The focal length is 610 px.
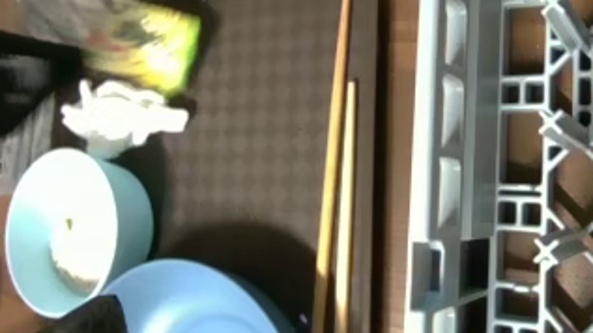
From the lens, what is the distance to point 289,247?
0.42 m

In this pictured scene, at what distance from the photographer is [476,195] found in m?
0.30

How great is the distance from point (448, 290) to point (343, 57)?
0.591 ft

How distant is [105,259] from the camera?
1.634ft

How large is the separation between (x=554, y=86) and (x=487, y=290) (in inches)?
4.63

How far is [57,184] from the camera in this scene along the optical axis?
50.8 cm

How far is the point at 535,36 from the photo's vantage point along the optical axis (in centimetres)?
32.5

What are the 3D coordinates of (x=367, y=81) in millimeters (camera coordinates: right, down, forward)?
(46, -54, 384)

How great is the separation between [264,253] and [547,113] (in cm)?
21.2

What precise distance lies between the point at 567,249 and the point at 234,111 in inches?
9.90

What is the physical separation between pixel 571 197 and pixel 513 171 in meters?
0.04

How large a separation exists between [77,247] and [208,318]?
0.14m

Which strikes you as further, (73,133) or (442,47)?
(73,133)

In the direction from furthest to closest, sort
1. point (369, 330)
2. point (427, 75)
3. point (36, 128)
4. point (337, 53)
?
point (36, 128) → point (337, 53) → point (369, 330) → point (427, 75)

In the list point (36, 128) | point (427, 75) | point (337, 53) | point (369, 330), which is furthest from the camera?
point (36, 128)

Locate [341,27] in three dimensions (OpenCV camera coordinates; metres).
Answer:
(0.031, -0.093, 0.400)

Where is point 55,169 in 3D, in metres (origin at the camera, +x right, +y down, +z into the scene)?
(-0.178, 0.001, 0.496)

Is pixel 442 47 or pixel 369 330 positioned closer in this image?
pixel 442 47

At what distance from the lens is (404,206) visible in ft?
1.21

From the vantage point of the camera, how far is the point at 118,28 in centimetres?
45.5

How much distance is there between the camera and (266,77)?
0.44m

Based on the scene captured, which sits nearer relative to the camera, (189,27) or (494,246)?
(494,246)

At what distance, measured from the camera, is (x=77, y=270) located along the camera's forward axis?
0.51 metres
